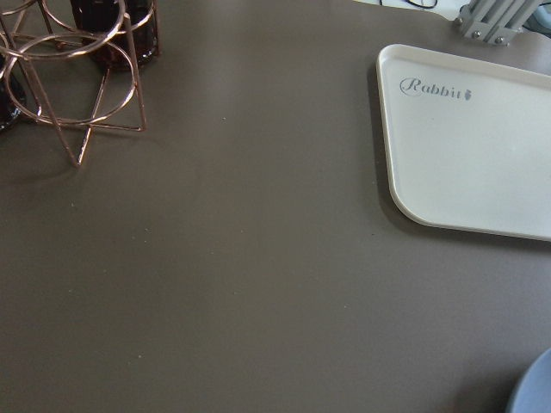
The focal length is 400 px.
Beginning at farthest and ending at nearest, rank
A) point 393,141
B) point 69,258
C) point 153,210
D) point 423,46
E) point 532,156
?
point 423,46
point 532,156
point 393,141
point 153,210
point 69,258

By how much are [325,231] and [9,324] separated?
236mm

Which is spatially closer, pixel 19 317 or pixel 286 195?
pixel 19 317

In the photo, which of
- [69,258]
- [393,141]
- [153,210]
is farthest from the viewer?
[393,141]

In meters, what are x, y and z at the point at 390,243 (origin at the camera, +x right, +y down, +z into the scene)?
(0.098, 0.030, 0.343)

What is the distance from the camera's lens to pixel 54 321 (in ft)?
0.870

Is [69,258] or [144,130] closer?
[69,258]

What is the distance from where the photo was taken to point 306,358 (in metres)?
0.287

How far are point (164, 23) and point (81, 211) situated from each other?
8.69 inches

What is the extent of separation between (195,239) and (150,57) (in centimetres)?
18.0

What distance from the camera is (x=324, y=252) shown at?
0.327m

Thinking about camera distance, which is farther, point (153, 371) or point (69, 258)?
point (69, 258)

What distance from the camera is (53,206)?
300mm

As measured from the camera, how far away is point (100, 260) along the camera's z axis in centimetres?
28.9

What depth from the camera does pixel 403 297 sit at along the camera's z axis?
0.323 metres

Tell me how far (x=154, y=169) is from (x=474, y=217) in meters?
0.291

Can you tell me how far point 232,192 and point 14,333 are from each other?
0.592ft

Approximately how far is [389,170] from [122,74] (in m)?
0.262

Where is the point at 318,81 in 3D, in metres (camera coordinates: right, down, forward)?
(0.045, -0.132, 0.415)

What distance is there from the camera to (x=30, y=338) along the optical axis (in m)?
0.258

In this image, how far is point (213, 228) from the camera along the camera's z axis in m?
0.318

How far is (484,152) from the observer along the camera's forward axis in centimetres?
41.4

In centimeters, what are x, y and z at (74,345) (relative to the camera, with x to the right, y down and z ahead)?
(-13.2, 8.9, 26.1)
